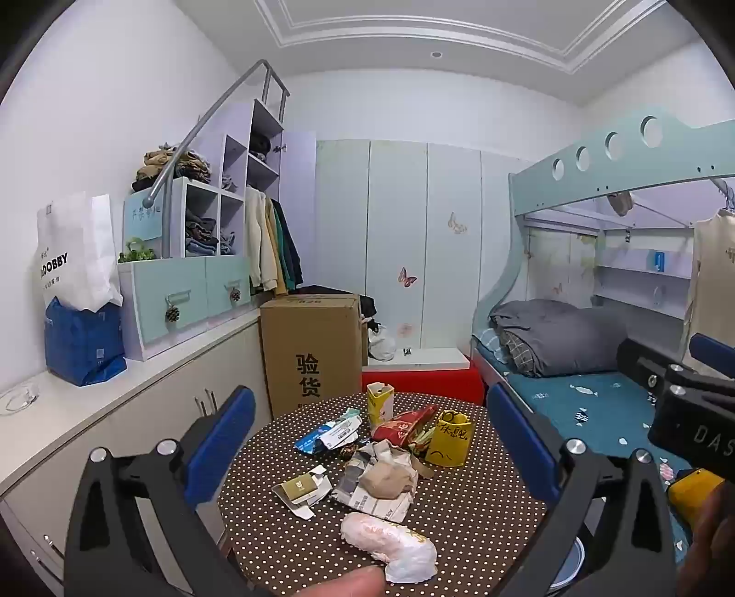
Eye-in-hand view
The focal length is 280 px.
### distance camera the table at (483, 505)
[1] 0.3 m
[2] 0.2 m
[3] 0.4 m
[1]

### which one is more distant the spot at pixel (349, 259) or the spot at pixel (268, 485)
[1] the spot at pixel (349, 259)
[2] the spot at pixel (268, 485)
[1]

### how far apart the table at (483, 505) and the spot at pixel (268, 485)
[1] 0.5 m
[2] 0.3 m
[2]

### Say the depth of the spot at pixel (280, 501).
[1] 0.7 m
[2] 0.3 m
[2]

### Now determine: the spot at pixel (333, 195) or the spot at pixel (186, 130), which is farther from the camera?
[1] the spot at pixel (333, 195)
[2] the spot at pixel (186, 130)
[1]

